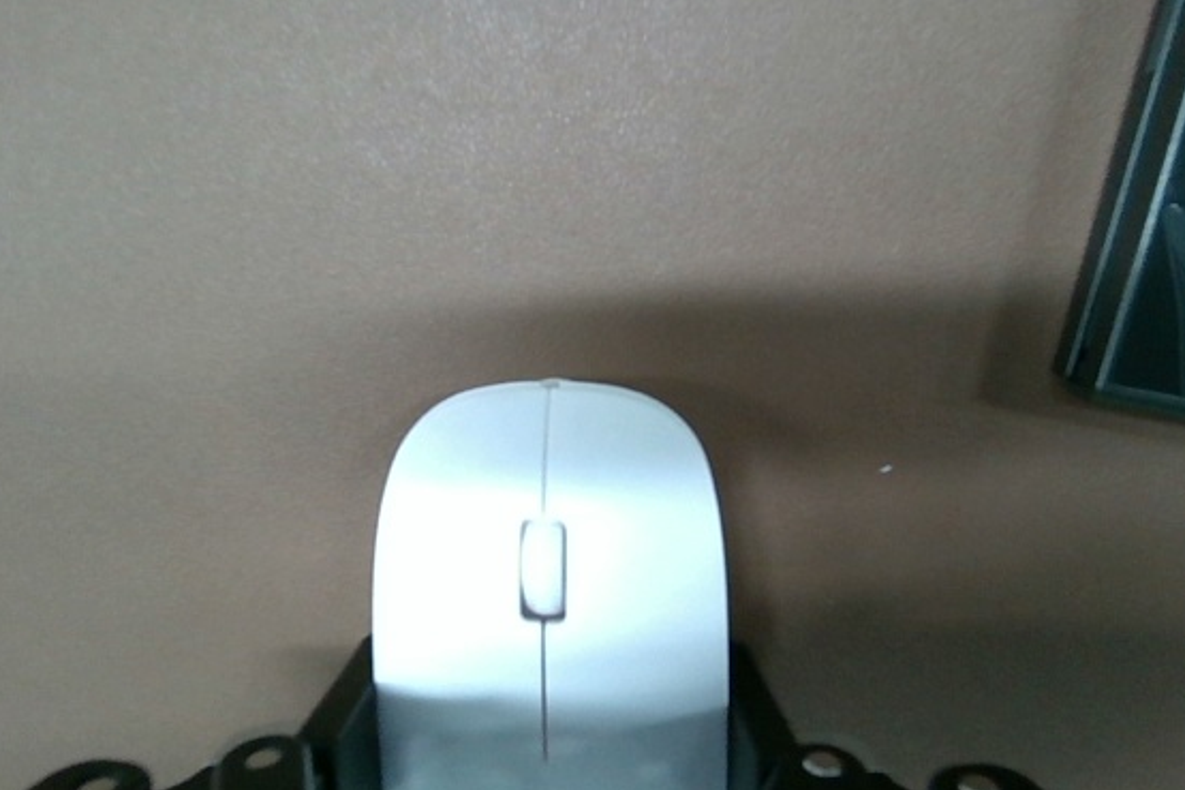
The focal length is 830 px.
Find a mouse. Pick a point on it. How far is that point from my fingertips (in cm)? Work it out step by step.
Where the fingertips would meet: at (555, 680), depth ≈ 16.4 cm
Mouse: at (550, 598), depth ≈ 13.2 cm
Forward = object depth - fingertip depth = 13.2 - 16.4 = -3.2 cm
Right of the fingertips ≈ 0.1 cm
Down from the fingertips ≈ -2.5 cm
Straight-line distance = √(forward² + right² + down²) = √((-3.2)² + 0.1² + (-2.5)²) = 4.1 cm
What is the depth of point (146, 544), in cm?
15.9
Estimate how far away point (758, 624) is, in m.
0.153
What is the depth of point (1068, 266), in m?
0.136
